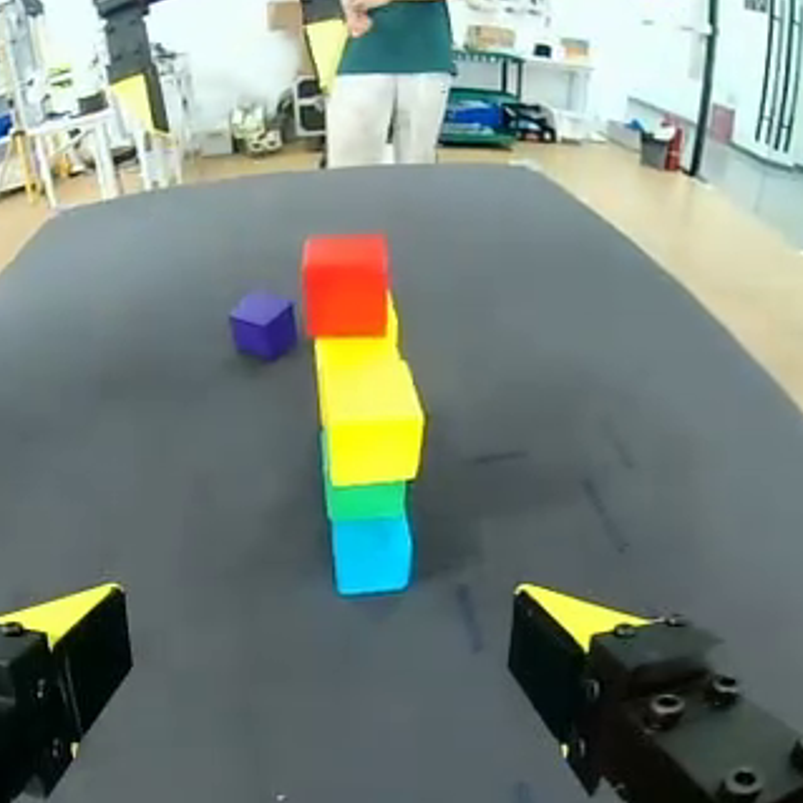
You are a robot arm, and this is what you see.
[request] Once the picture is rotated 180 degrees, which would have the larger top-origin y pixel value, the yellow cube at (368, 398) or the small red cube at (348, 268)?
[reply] The small red cube.
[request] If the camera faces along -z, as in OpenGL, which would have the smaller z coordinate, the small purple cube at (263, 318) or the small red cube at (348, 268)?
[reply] The small purple cube.
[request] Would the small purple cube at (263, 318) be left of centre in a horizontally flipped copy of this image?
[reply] No.
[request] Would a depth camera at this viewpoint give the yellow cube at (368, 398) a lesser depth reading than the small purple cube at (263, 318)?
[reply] Yes.
